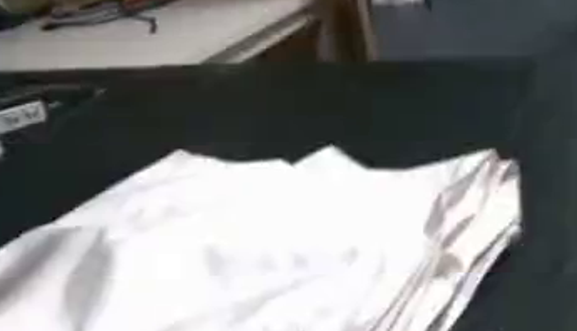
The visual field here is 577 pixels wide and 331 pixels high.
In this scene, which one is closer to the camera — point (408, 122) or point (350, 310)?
point (350, 310)

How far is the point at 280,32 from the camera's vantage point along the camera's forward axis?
3.691 feet

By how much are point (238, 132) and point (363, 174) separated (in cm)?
20.3

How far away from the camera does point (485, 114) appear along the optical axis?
0.463 m

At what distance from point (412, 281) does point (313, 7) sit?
1.050 metres

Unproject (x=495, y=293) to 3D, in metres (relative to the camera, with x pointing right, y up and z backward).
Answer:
(0.107, -0.066, -0.265)

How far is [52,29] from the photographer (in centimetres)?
145.1

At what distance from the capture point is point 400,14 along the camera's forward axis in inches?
175.19

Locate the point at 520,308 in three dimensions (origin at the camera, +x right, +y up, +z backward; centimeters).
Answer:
(11.5, -7.0, -25.1)

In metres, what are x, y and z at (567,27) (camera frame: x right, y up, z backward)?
(1.795, 0.895, -3.367)

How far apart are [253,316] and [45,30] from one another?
1.397 m

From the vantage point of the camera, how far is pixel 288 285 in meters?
0.269

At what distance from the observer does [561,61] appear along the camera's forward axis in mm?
529

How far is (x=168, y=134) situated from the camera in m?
0.594

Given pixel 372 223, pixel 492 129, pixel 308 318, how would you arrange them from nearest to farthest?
pixel 308 318, pixel 372 223, pixel 492 129

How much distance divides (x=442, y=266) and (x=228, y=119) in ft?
1.191

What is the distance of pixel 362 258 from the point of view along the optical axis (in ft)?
0.922

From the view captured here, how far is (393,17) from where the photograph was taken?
4.429m

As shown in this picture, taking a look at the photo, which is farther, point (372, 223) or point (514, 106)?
point (514, 106)

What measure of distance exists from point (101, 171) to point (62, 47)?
76.0 centimetres

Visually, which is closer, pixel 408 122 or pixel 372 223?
pixel 372 223

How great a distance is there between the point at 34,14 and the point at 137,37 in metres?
0.713

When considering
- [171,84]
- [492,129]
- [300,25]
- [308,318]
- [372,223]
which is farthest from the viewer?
[300,25]
